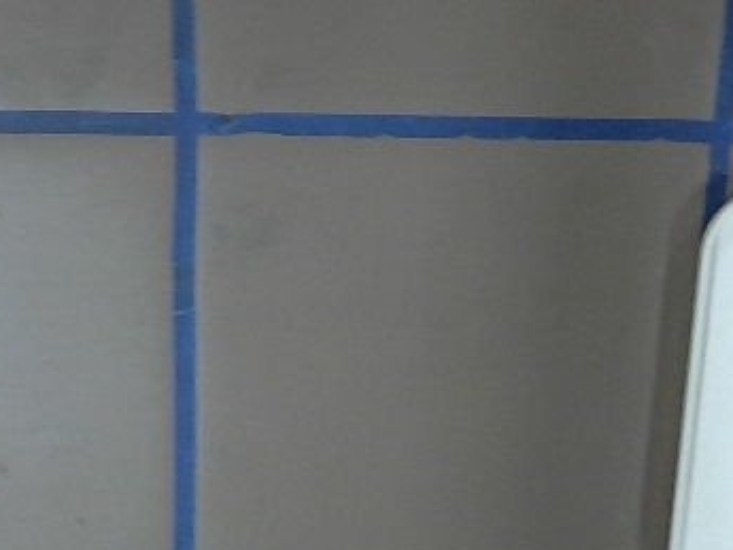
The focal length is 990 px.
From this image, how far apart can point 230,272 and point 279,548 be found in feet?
0.45

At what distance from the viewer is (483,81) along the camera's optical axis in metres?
0.43

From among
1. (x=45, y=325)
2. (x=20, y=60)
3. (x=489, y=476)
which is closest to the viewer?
(x=20, y=60)

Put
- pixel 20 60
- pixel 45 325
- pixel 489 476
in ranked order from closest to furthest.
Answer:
1. pixel 20 60
2. pixel 45 325
3. pixel 489 476

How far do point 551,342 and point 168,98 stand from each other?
205 millimetres

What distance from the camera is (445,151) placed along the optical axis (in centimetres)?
43.6

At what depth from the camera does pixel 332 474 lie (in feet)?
1.54

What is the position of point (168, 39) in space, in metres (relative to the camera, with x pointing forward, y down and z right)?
(0.416, -0.100, -0.084)

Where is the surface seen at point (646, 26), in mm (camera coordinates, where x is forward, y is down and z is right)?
(428, -108, 122)

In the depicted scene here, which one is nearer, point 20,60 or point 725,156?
point 20,60

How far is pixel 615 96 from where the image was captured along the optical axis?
434 millimetres

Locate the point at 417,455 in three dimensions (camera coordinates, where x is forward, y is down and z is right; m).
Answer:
(0.470, 0.085, 0.024)

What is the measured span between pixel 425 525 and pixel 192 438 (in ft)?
0.39

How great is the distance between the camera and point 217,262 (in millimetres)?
441

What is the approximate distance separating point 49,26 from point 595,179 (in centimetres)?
24.6

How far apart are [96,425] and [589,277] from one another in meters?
0.24

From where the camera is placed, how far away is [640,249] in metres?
0.45

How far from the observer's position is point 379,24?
420mm

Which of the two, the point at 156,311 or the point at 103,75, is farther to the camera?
the point at 156,311

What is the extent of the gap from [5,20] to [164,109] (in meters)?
0.07

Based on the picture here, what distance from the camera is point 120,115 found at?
42.3cm

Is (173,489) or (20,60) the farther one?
(173,489)

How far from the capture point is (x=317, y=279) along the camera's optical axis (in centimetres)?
44.6
